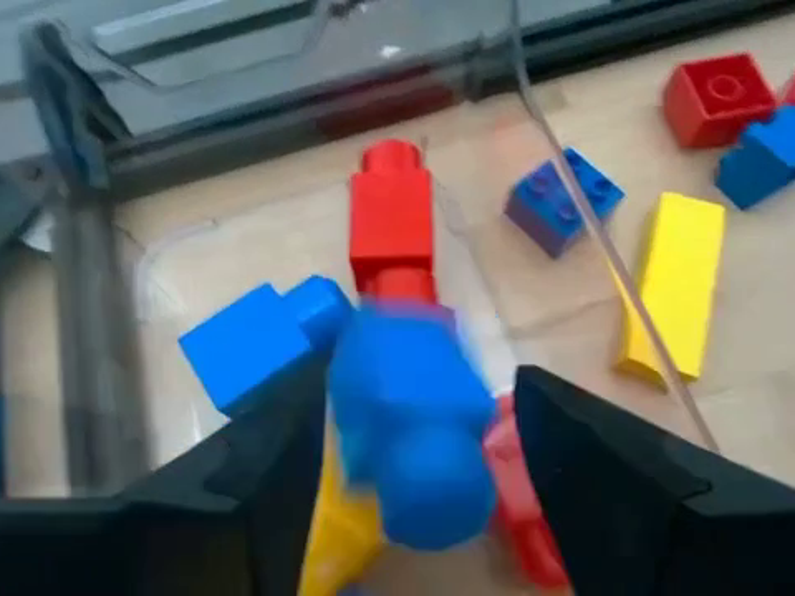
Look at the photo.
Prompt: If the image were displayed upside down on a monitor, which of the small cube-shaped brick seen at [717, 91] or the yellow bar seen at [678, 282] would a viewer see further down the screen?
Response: the small cube-shaped brick

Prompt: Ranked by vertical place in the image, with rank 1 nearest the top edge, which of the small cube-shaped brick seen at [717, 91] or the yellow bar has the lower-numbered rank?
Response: the small cube-shaped brick

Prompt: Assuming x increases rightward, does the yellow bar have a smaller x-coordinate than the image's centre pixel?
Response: no

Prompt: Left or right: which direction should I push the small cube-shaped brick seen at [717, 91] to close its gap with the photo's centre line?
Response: left

